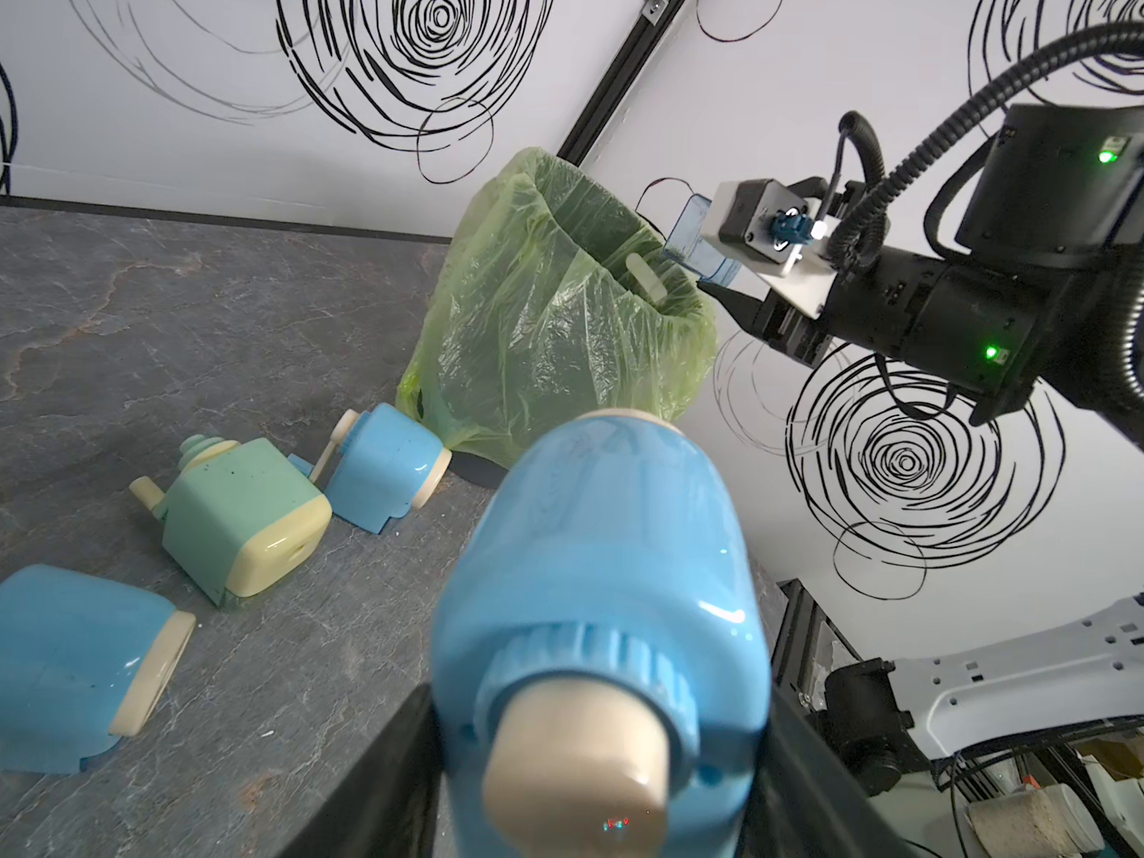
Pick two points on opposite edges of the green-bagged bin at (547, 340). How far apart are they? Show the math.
True size ≈ 21.4 cm
Edges: (441, 271), (692, 400)
Size in pixels = √((692 - 441)² + (400 - 271)²) = 282 px
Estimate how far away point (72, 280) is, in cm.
35.7
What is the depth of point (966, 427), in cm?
63.3
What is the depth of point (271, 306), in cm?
45.8
